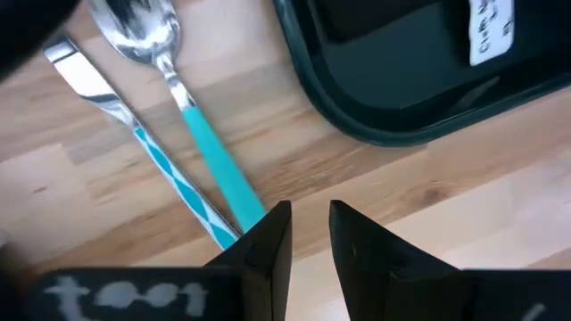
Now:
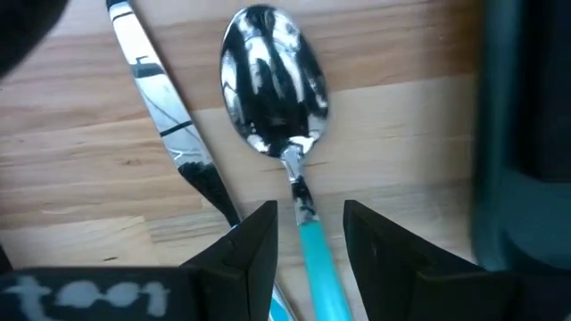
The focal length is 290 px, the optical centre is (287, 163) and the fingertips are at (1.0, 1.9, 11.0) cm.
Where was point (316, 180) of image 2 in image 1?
[187, 80]
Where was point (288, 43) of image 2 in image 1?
out of view
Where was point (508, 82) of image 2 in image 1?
out of view
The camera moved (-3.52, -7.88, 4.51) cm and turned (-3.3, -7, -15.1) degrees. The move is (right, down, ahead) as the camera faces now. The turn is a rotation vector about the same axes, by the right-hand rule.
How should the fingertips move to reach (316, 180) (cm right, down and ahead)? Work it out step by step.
Same point in image 1: (187, 80)
Lens distortion: small
Without the rotation = (187, 80) rotated by (3.3, 7, 15.1) degrees = (250, 46)
Parallax in y = 46 - 180 = -134 px
Pixels from centre = 46 - 163 = -117 px
Depth = (focal length · move down - pixels from centre · move ahead) / parallax = (290 · (-7.88) - (-117) · 4.51) / (-134) = (-2285.2 - (-527.67)) / (-134) = -1757.53 / (-134) = 13.1 cm
Right of the camera = (x - centre x) · depth / focal length = (316 - 287) · 13.1 / 290 = 1.3 cm
Down from the camera = (y - centre y) · depth / focal length = (180 - 163) · 13.1 / 290 = 0.8 cm
Offset = (right, down, depth) - fingertips = (1.3, 0.8, 13.1) - (1.0, 1.9, 11.0) = (0.3, -1.1, 2.1) cm
Between the fingers? no
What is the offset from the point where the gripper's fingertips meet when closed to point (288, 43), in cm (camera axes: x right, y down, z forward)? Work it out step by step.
Same point in image 1: out of view, so can't triangulate
Depth ≈ 10.7 cm
Right of the camera = (x - centre x) · depth / focal length = (288 - 287) · 10.7 / 290 = 0.0 cm
Down from the camera = (y - centre y) · depth / focal length = (43 - 163) · 10.7 / 290 = -4.4 cm
Offset = (right, down, depth) - fingertips = (0.0, -4.4, 10.7) - (1.0, 1.9, 11.0) = (-1.0, -6.3, -0.3) cm
Between the fingers? no
